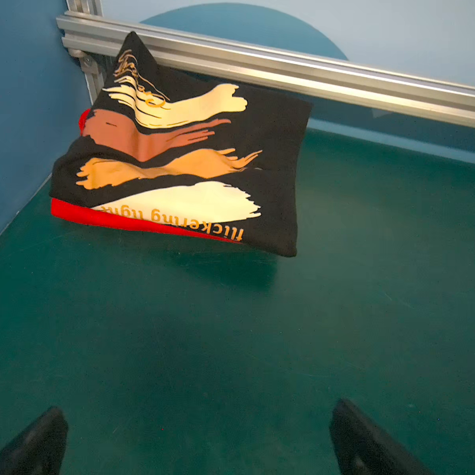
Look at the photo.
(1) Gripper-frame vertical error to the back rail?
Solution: I'd say 0.114 m up.
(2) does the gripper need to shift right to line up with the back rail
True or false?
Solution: true
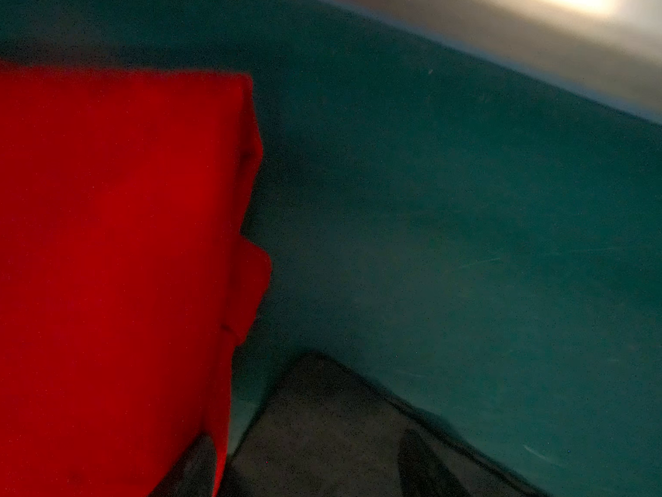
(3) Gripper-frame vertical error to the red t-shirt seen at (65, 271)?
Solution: I'd say 0.050 m up.
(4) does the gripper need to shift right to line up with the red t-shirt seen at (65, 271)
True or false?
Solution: false
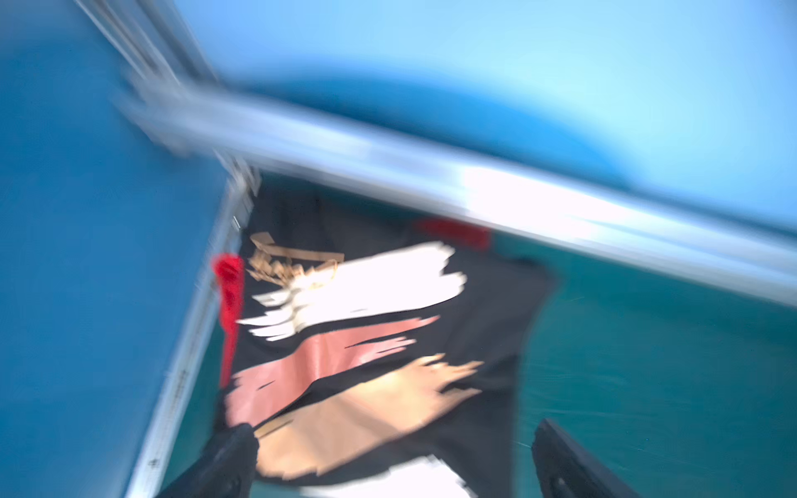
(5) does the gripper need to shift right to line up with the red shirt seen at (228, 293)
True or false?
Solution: false
